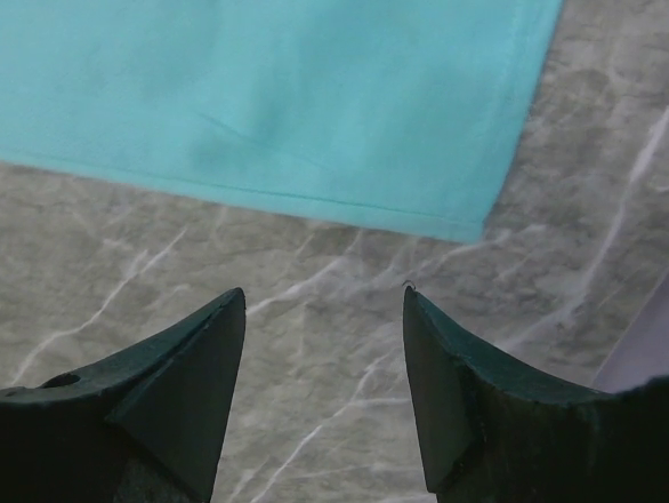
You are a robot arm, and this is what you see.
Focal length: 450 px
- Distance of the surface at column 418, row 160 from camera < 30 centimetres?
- Yes.
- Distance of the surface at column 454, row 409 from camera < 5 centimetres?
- No.
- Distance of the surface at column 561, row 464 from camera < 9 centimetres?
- Yes.
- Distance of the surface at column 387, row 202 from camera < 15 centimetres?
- No.
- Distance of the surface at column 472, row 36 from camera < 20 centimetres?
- Yes.
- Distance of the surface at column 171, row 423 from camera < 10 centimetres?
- Yes.
